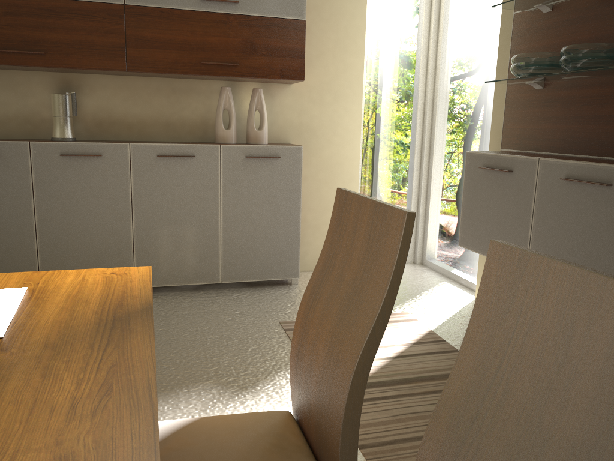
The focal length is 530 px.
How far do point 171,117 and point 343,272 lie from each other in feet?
9.81

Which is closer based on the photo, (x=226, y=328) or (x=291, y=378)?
(x=291, y=378)

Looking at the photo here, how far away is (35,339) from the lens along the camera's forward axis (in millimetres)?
898

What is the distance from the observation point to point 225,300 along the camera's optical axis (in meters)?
3.55

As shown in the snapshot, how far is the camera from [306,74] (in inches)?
157

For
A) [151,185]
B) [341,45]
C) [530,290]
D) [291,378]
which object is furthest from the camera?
[341,45]

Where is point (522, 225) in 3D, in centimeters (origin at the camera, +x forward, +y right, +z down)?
(266, 108, -2)

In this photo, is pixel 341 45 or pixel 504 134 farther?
pixel 341 45

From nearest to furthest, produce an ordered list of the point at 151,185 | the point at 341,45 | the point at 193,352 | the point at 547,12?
the point at 193,352 → the point at 547,12 → the point at 151,185 → the point at 341,45

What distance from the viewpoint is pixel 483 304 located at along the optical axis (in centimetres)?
69

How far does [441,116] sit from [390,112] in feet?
1.33

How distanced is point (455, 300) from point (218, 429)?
2772mm

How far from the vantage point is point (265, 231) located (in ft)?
12.4

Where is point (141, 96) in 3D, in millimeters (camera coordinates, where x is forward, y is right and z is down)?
(3688, -1150, -929)

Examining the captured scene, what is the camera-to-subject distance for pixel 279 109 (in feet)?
13.1

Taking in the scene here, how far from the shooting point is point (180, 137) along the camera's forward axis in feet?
12.5

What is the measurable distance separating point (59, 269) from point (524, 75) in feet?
9.81

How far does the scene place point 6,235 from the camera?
10.8 ft

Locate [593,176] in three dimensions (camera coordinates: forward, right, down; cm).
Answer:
(223, 120, -23)

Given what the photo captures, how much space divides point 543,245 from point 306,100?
7.07 ft

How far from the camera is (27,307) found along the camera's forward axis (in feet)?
3.45

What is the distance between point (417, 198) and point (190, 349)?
2.54 m
